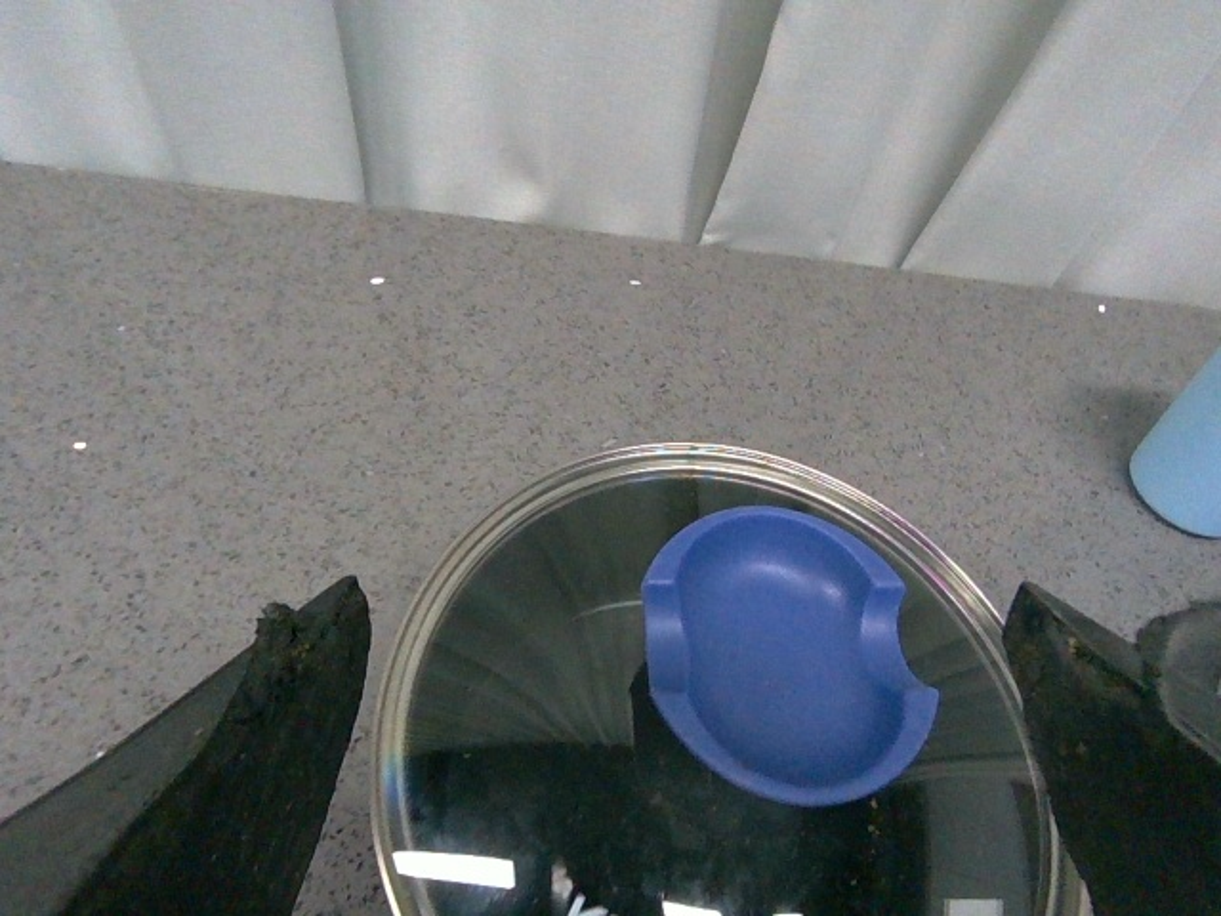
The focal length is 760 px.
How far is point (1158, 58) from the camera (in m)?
0.347
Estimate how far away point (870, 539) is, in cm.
21.9
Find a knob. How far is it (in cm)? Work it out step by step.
Position in the image: (781, 659)
Edges: (734, 509), (831, 804)
Apparent size = √((831 − 734)² + (804 − 509)²) = 311 px
Physical size ≈ 5.8 cm
Depth = focal length × physical size ÷ apparent size = 760 × 5.8 ÷ 311 = 14.2 cm
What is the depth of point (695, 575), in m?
0.152
